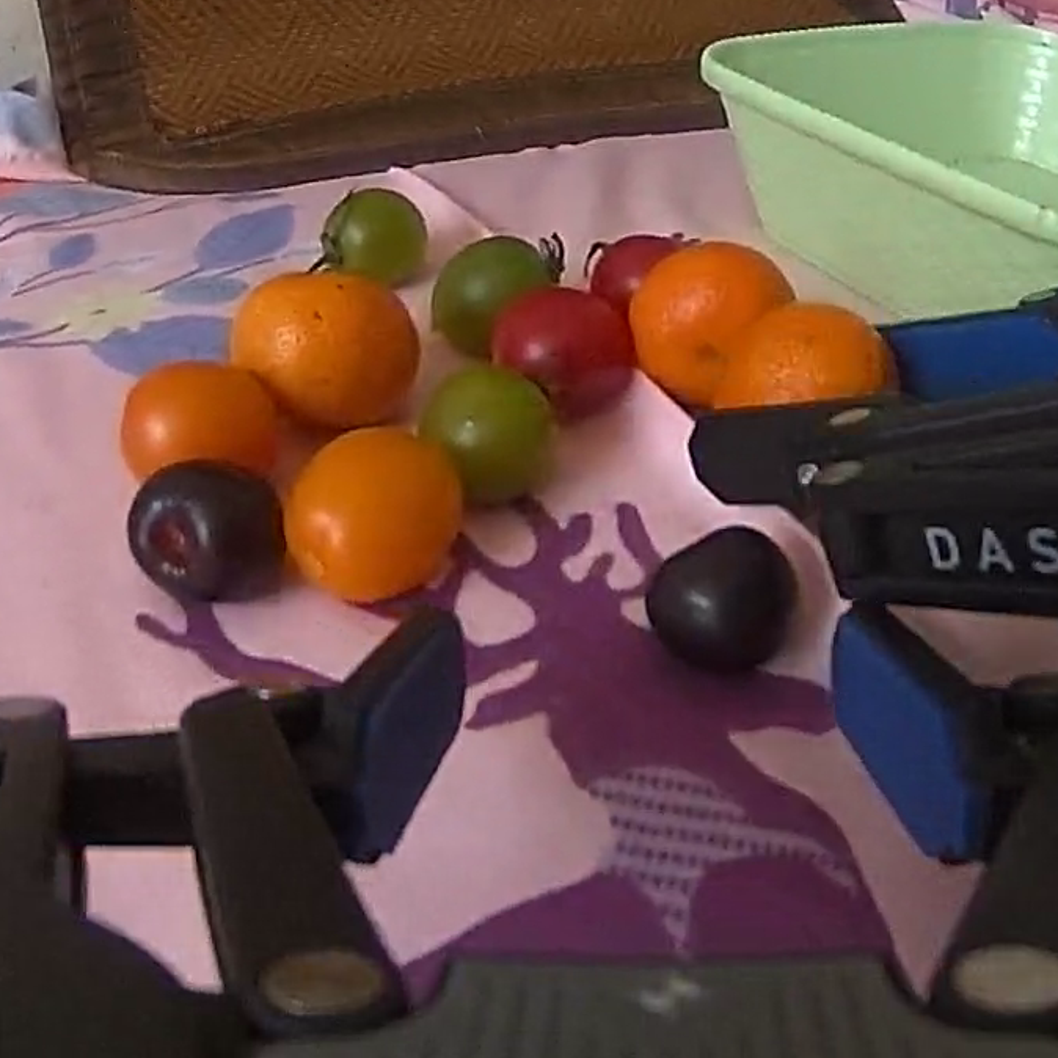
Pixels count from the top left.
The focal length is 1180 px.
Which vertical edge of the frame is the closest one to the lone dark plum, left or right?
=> right
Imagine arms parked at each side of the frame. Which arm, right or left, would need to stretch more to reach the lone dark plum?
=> left
